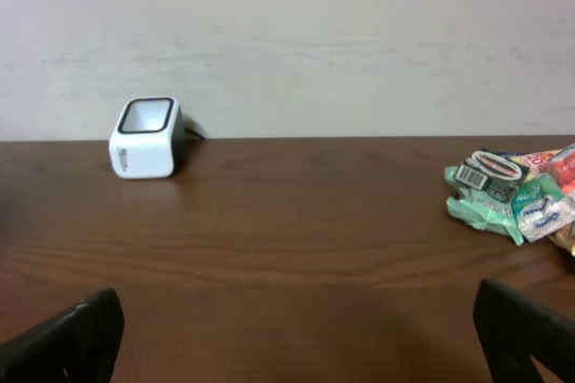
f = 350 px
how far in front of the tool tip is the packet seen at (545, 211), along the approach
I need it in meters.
0.241 m

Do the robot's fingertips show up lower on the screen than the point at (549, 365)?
no

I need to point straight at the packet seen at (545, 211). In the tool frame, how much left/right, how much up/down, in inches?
right: 10.2 in and down: 3.7 in

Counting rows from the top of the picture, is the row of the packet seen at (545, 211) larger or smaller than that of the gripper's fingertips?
smaller

